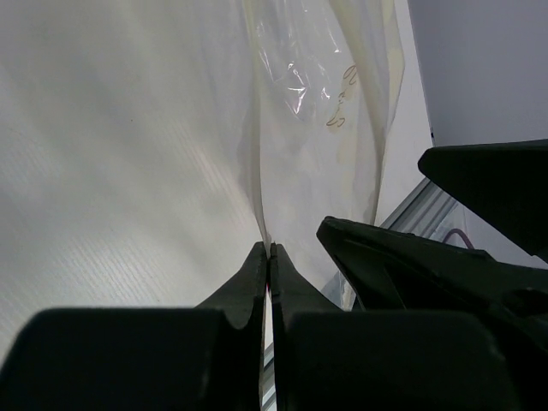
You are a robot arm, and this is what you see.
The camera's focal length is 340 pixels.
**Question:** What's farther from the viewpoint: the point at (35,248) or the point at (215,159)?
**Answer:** the point at (215,159)

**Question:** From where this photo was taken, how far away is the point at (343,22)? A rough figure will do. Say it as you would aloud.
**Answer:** thirty-nine centimetres

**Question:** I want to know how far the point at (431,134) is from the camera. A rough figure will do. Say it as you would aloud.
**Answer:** sixty centimetres

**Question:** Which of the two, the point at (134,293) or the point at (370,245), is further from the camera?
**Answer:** the point at (134,293)

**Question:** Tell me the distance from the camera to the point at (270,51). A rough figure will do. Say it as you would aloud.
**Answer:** thirty-two centimetres

